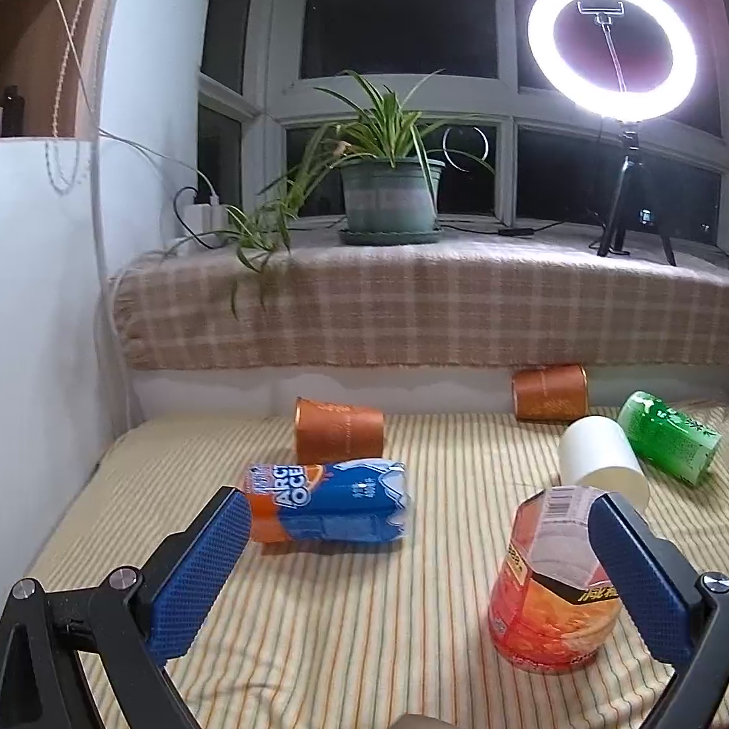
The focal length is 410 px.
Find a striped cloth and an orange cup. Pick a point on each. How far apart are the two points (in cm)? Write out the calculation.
Striped cloth: pixel (317, 644), depth: about 21.4 cm
Orange cup: pixel (328, 432), depth: about 36.1 cm
Difference across the image: about 12.1 cm
Depth difference = 36.1 - 21.4 = 14.7 cm
Distance = sqrt(difference across the image^2 + depth difference^2) = sqrt(12.1^2 + 14.7^2) = 19.0 cm
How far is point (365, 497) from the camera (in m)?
0.275
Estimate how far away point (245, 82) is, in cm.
83.6
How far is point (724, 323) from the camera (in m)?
0.456
